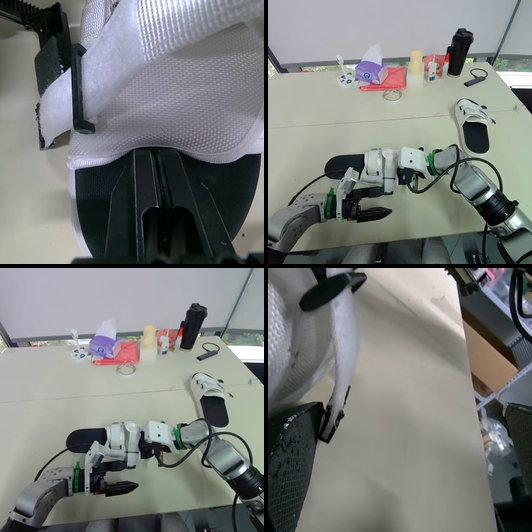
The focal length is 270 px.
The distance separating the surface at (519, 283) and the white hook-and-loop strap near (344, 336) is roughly 24.4 centimeters.
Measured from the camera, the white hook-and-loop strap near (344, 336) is 8.1 centimeters away.
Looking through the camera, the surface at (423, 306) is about 30.3 centimeters away.
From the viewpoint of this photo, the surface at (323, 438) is 10.0 centimeters away.
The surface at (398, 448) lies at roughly 12.9 centimeters from the camera.
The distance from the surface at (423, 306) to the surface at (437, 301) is 6.6 centimeters.
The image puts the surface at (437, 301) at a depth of 35.8 centimeters.
